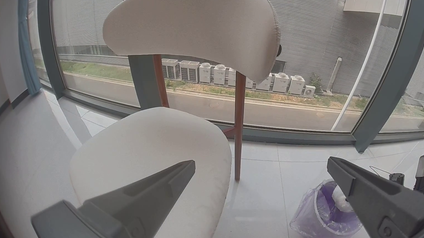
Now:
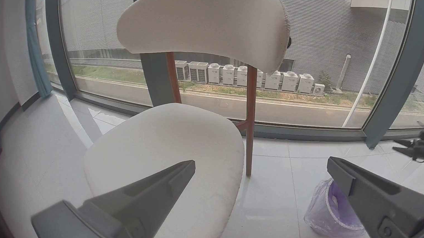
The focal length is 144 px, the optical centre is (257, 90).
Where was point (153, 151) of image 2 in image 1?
[139, 158]
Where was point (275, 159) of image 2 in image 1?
[265, 162]
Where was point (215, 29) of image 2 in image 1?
[204, 33]
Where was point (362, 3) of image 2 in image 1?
[355, 7]
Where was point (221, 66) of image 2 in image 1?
[212, 66]
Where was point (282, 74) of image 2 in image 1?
[273, 75]
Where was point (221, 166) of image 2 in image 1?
[209, 175]
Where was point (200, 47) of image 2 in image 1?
[188, 50]
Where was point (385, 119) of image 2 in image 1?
[375, 122]
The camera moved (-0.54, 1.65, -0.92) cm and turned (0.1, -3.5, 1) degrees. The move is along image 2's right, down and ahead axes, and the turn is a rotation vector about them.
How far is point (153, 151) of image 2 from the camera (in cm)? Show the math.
Match in image 1: (139, 158)
Lens distortion: too large to triangulate
Depth ≈ 26.9 cm
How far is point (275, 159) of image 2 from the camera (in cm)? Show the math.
Match in image 1: (265, 162)
Lens distortion: too large to triangulate
Depth ≈ 76.2 cm
